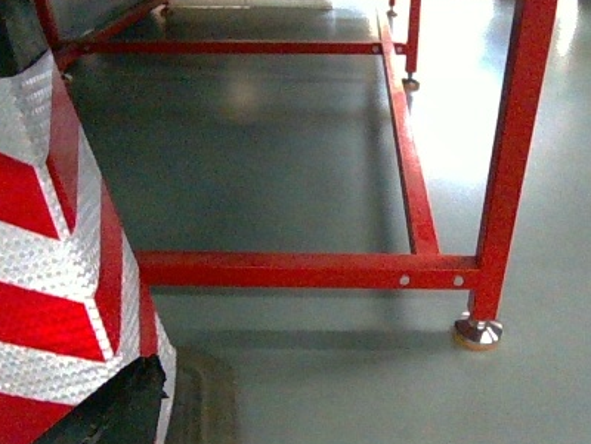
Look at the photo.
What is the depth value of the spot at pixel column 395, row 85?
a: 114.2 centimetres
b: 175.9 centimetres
b
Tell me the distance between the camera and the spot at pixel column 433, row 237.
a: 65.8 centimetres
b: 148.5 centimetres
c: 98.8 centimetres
c
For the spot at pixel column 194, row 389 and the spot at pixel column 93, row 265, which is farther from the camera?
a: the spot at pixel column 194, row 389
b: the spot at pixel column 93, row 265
a
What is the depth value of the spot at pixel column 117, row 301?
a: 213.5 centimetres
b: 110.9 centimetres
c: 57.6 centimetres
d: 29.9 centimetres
c
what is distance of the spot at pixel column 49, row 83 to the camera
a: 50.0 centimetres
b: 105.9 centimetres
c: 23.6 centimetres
a
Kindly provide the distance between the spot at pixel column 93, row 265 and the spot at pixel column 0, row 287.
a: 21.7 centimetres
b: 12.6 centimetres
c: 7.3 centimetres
c
